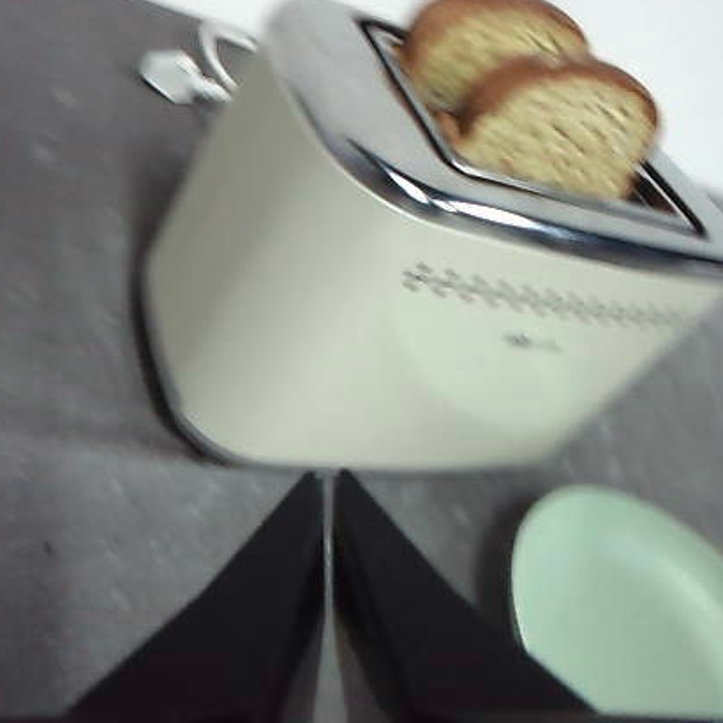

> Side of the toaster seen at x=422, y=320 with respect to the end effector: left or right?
right
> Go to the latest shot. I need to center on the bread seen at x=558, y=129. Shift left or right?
right
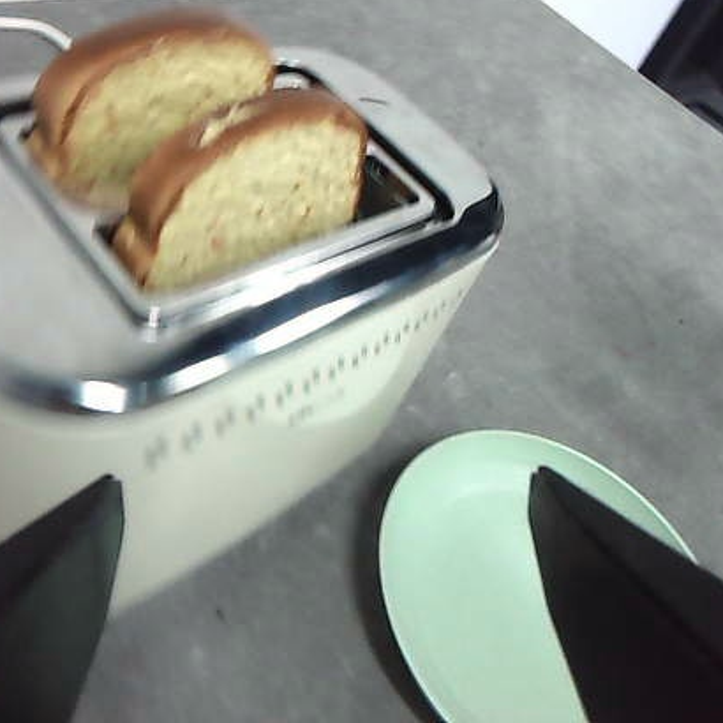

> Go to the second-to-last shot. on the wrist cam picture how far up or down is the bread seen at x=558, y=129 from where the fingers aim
up by 2.1 cm
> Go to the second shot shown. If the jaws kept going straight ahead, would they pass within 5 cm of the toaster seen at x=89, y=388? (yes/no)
no
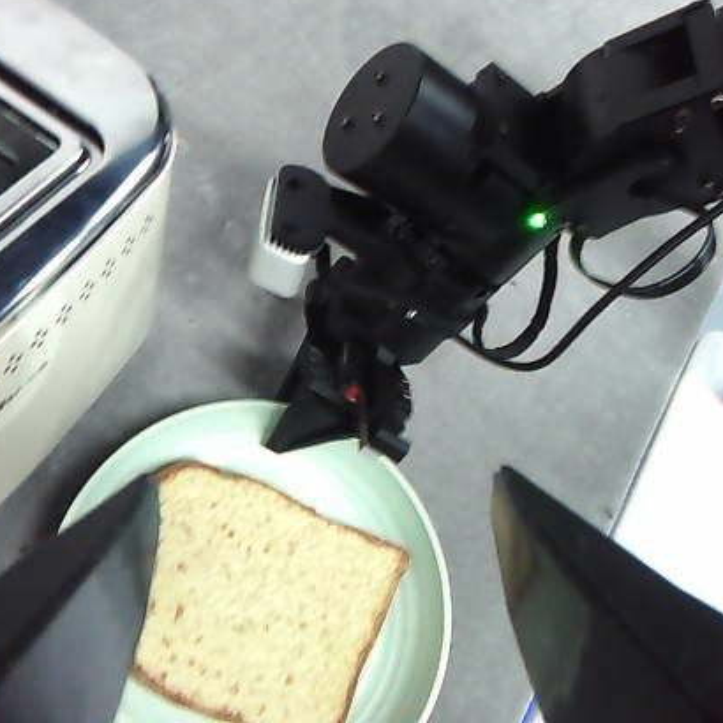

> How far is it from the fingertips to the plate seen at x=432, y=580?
approximately 34.1 cm
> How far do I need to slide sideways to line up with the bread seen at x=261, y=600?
left by 3.5 cm
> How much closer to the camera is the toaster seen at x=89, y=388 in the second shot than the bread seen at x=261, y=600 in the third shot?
17.9 cm
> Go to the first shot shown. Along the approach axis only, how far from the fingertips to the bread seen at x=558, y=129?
approximately 23.3 cm
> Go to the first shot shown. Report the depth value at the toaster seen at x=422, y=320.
approximately 31.5 cm
